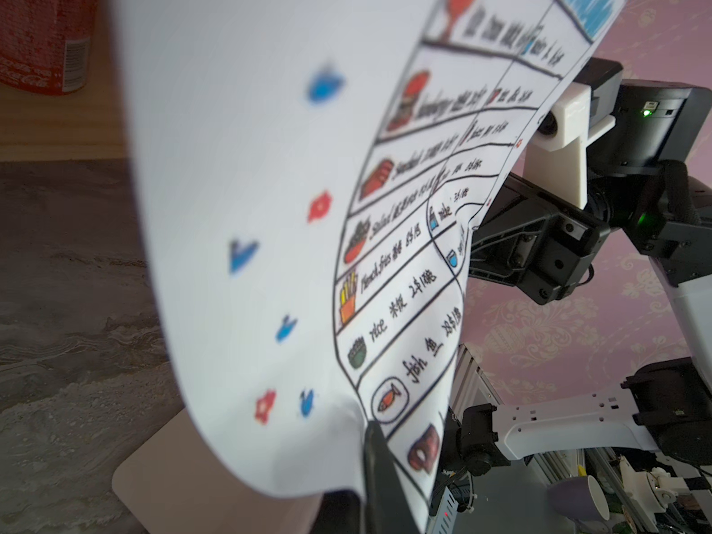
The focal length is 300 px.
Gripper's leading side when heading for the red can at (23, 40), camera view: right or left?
Left
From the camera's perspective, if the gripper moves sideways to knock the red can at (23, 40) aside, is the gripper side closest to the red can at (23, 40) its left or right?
Left
